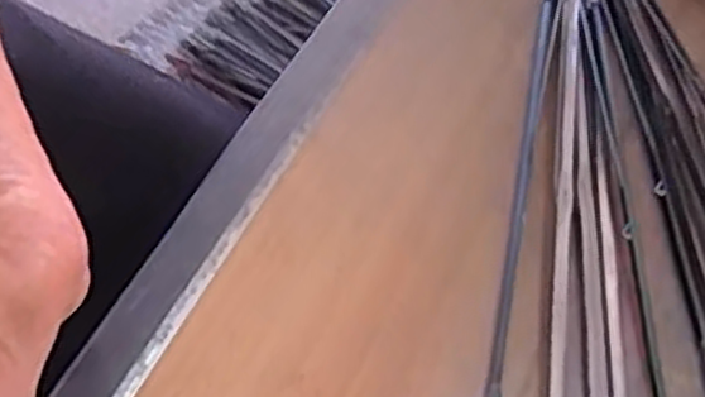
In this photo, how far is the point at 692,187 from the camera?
27.2 centimetres

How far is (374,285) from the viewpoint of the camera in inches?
9.90

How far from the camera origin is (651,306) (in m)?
0.25

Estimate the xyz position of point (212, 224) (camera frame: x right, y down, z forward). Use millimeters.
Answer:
(-37, 7, 254)

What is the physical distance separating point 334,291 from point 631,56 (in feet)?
0.41

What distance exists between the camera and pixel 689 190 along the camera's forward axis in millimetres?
272

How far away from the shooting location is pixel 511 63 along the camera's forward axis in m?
0.30

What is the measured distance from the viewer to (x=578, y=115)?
280mm

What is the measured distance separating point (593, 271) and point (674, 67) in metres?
0.08

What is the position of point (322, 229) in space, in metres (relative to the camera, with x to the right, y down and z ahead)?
(-0.008, 0.008, 0.261)

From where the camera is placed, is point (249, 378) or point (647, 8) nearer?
point (249, 378)

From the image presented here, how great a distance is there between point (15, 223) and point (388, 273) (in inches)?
4.15

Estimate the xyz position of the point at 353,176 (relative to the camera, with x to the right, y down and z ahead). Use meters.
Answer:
(0.000, -0.006, 0.273)

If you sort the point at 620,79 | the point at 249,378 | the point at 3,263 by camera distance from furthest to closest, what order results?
the point at 620,79 → the point at 249,378 → the point at 3,263

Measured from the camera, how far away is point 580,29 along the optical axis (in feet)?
0.99

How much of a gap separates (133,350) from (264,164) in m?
0.07

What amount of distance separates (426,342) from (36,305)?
100mm

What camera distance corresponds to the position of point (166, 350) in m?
0.23

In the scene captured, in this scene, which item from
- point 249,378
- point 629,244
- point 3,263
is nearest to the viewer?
point 3,263

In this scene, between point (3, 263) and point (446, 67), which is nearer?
point (3, 263)

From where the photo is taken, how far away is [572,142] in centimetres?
27.6

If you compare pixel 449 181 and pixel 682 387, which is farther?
pixel 449 181

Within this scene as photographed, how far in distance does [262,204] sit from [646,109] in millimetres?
119
